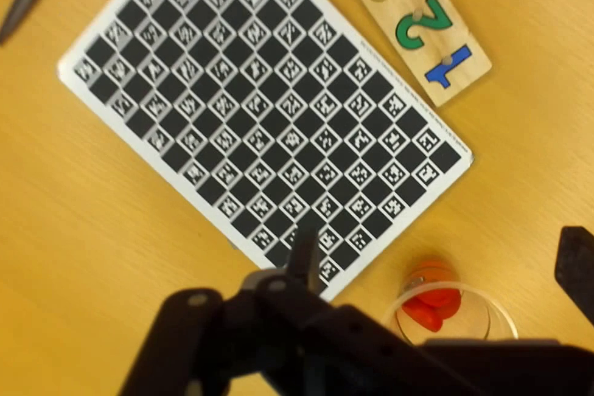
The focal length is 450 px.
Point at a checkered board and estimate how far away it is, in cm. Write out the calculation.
Pixel: (220, 65)
Endpoints: (181, 194), (347, 21)
Apparent size = √((347 - 181)² + (194 - 21)²) = 240 px
Actual size ≈ 20.0 cm
Depth = focal length × actual size / apparent size = 450 × 20.0 / 240 = 37.5 cm
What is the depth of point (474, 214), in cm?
38.5
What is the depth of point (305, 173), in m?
0.375
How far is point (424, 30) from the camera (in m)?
0.346
